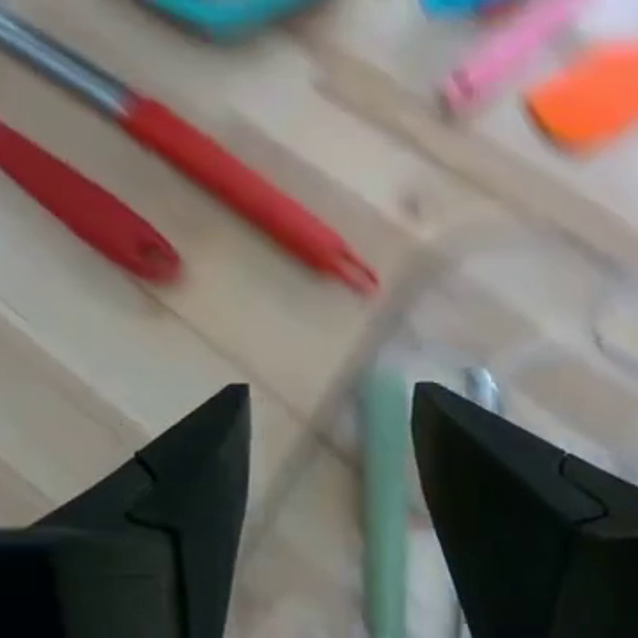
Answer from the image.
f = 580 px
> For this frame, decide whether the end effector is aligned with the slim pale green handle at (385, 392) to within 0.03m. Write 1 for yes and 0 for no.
0
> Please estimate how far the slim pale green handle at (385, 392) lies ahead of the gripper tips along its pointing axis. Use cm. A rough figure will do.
11cm.
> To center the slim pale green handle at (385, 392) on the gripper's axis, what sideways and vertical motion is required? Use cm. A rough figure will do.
Right by 3cm, down by 6cm.
